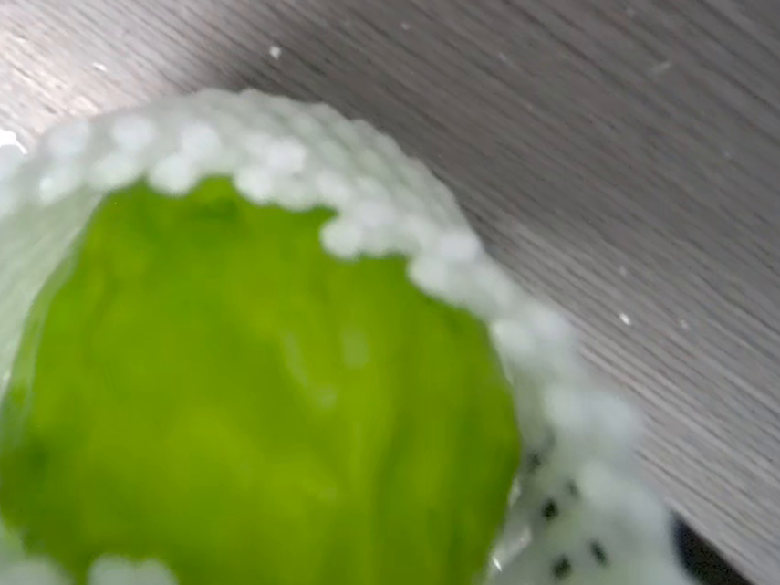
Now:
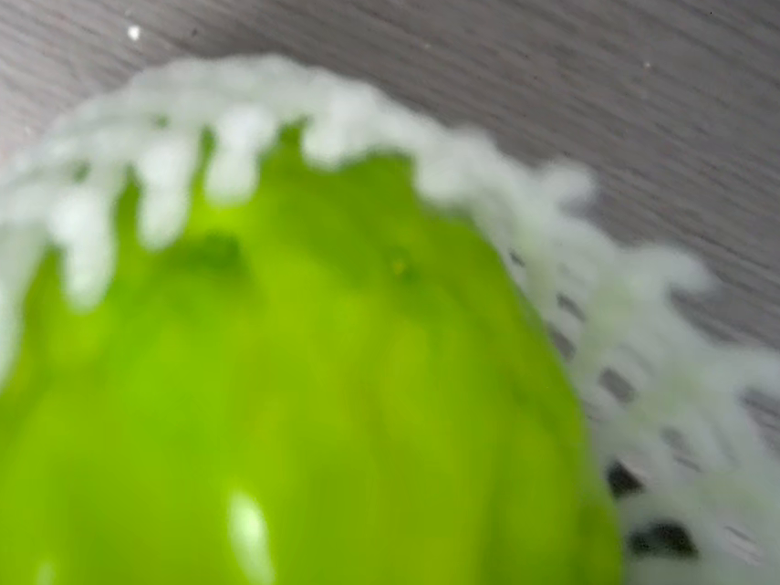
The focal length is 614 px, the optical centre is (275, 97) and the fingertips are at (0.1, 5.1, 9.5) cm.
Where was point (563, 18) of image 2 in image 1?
[658, 103]
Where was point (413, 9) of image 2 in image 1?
[524, 73]
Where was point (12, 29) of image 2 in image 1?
[172, 32]
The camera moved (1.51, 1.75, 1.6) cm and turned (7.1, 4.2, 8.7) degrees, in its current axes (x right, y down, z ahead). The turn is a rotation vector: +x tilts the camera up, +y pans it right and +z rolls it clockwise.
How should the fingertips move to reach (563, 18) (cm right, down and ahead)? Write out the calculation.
Same point in image 1: (658, 103)
Lens distortion: small
With the camera's turn undone = (658, 103) rotated by (-7.1, -4.2, -8.7) degrees = (602, 125)
Shift in y = 125 − 18 = 107 px
Pixels from centre = 125 − 97 = 28 px
Depth = (focal length × move down − pixels from centre × move ahead) / shift = (614 × 1.75 − 28 × 1.6) / 107 = (1074.5 − 44.8) / 107 = 1029.7 / 107 = 9.6 cm
Right of the camera = (x − centre x) × depth / focal length = (563 − 275) × 9.6 / 614 = 4.5 cm
Down from the camera = (y − centre y) × depth / focal length = (18 − 97) × 9.6 / 614 = -1.2 cm
Offset = (right, down, depth) − fingertips = (4.5, -1.2, 9.6) − (0.1, 5.1, 9.5) = (4.4, -6.3, 0.1) cm
Between the fingers? no
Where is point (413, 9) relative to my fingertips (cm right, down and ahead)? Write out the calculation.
Same point in image 1: (524, 73)
Lens distortion: small
With the camera's turn undone = (524, 73) rotated by (-7.1, -4.2, -8.7) degrees = (472, 115)
Shift in y = 115 − 9 = 106 px
Pixels from centre = 115 − 97 = 18 px
Depth = (focal length × move down − pixels from centre × move ahead) / shift = (614 × 1.75 − 18 × 1.6) / 106 = (1074.5 − 28.8) / 106 = 1045.7 / 106 = 9.9 cm
Right of the camera = (x − centre x) × depth / focal length = (413 − 275) × 9.9 / 614 = 2.2 cm
Down from the camera = (y − centre y) × depth / focal length = (9 − 97) × 9.9 / 614 = -1.4 cm
Offset = (right, down, depth) − fingertips = (2.2, -1.4, 9.9) − (0.1, 5.1, 9.5) = (2.1, -6.5, 0.4) cm
Between the fingers? no
